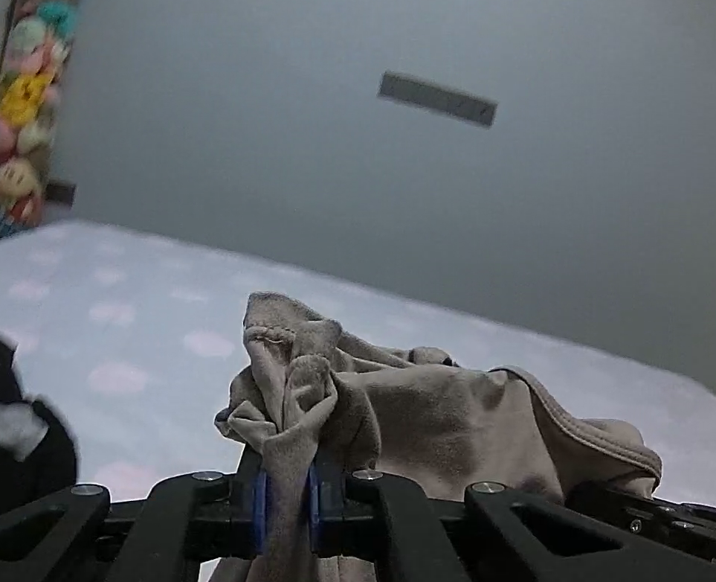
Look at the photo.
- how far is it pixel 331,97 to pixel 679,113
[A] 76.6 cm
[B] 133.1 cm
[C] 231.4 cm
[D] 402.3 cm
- [B]
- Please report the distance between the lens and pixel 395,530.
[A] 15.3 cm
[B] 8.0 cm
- [B]
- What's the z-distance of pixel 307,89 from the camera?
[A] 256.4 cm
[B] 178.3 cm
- [B]
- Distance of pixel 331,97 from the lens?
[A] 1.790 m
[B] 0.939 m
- [A]
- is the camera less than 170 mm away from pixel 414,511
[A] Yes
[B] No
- [A]
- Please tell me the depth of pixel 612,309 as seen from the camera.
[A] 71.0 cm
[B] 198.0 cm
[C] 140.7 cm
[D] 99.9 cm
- [B]
